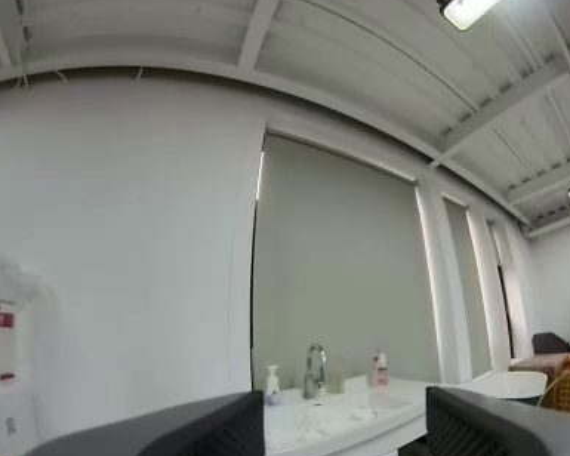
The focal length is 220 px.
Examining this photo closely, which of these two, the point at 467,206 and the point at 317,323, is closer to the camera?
the point at 317,323

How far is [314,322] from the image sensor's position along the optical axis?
3.868 feet

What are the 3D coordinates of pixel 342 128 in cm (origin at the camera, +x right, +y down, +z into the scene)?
(41.9, -80.5, 171.6)

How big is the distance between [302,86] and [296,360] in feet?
5.691

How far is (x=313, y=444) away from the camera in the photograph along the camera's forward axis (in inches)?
15.12

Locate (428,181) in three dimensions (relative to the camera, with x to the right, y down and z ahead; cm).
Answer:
(134.7, -52.0, 189.6)

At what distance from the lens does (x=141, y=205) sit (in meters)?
1.068

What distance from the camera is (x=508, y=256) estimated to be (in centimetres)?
205.2

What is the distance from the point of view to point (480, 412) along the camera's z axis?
0.036 metres

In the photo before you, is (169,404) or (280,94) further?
(280,94)

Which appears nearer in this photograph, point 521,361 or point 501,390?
point 501,390

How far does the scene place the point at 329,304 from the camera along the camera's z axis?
1.253 meters

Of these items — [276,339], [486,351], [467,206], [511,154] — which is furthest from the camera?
[467,206]

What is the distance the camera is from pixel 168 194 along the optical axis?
112.8cm

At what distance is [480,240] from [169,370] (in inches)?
118.33

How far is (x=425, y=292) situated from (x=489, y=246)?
49.58 inches

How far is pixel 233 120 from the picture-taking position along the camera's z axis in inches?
57.37

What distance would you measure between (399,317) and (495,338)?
140.0 cm

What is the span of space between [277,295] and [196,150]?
93.2 cm

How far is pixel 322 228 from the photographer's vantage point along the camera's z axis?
4.820 ft

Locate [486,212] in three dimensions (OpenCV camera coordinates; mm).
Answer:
(2578, -362, 2212)

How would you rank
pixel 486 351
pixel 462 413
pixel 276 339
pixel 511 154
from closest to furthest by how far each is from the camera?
pixel 462 413 < pixel 276 339 < pixel 486 351 < pixel 511 154

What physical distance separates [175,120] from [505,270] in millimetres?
3834
